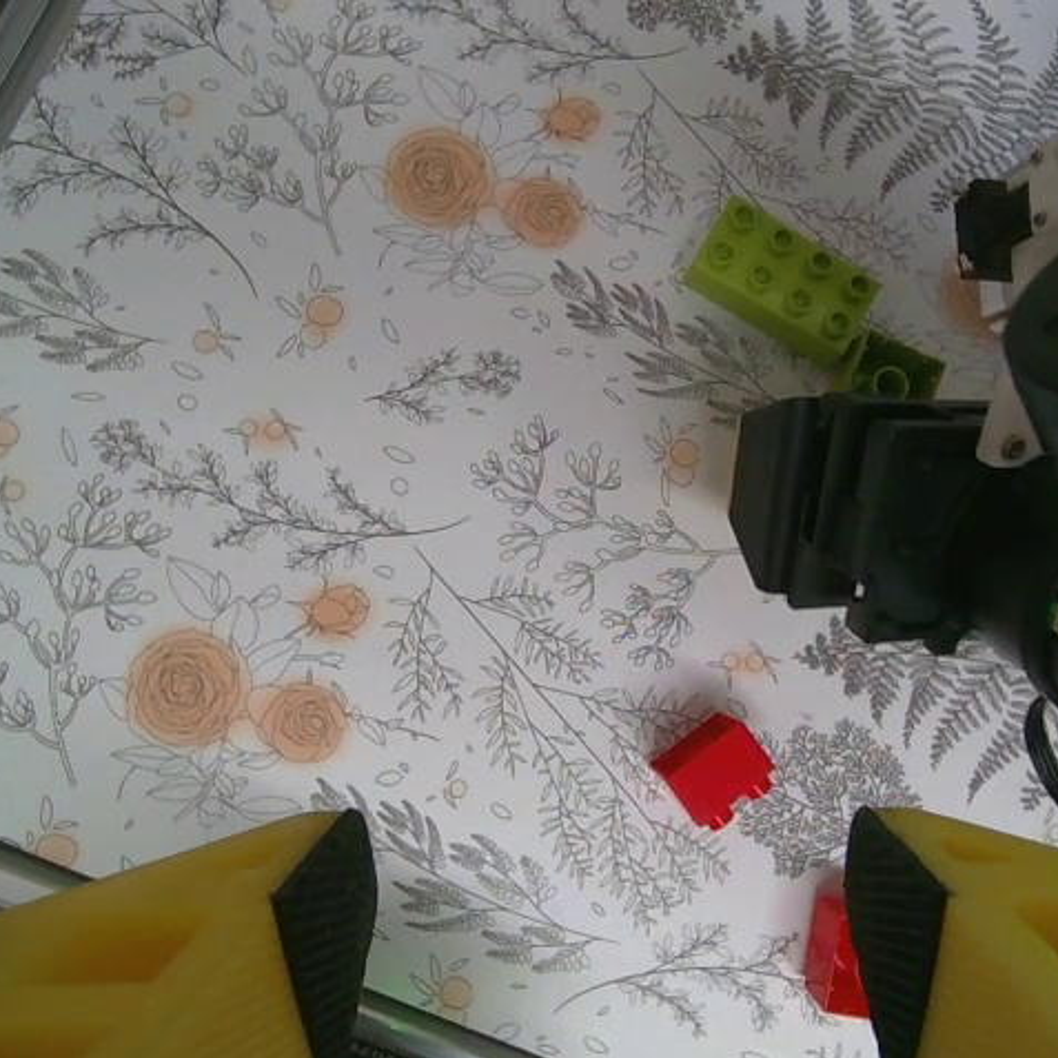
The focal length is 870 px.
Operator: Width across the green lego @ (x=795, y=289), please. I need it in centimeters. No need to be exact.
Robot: 4 centimeters.
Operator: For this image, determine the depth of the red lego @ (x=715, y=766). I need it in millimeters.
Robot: 275 millimeters.
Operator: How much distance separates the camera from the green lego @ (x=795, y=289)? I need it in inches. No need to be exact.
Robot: 12 inches.
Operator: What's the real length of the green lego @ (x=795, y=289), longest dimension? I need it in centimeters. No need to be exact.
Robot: 6 centimeters.
